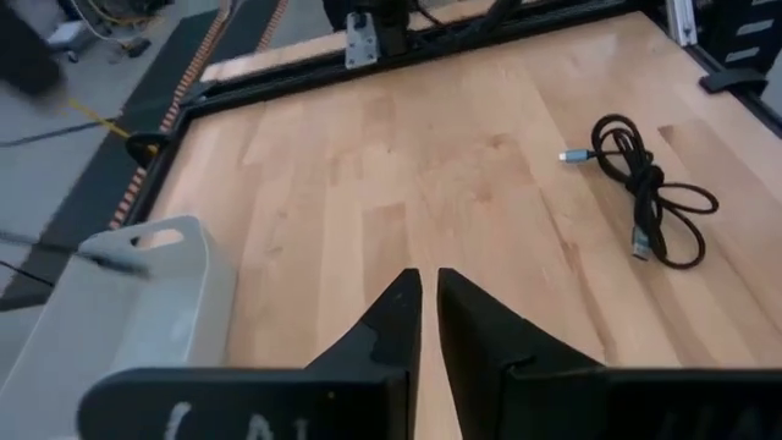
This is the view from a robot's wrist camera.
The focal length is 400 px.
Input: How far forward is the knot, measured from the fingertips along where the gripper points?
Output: Roughly 24.6cm
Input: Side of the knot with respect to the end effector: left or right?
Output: Right
